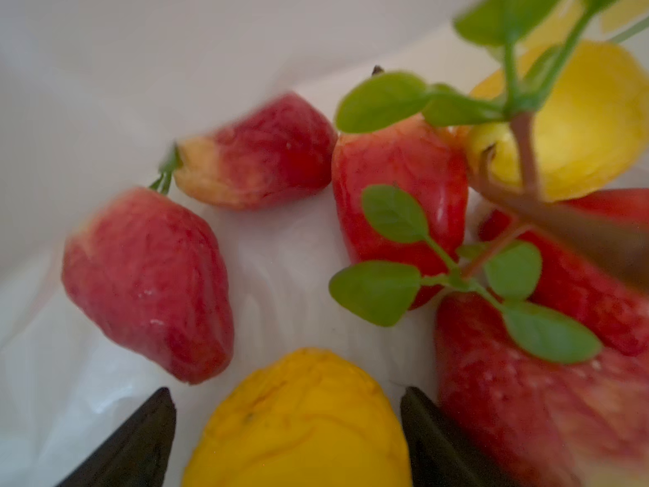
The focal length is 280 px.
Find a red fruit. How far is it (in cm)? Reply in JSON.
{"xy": [143, 268], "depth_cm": 8.9}
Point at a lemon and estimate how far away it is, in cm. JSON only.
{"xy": [305, 435], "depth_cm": 6.5}
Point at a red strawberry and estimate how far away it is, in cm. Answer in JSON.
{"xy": [568, 282], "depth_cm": 9.2}
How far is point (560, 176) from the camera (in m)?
0.084
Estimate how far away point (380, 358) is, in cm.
11.5
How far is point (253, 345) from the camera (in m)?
0.121
